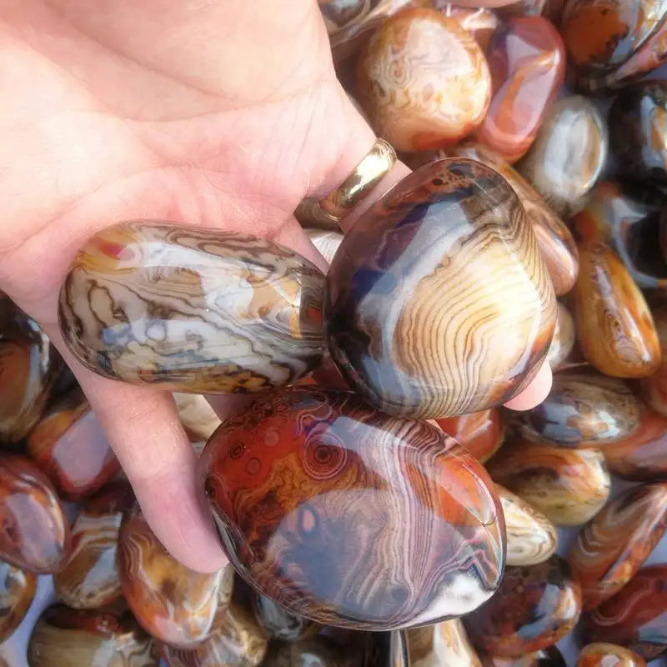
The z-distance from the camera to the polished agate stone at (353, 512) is 17.8 cm.
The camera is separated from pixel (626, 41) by 24.3 cm.
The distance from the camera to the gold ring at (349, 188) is 21.8 cm.
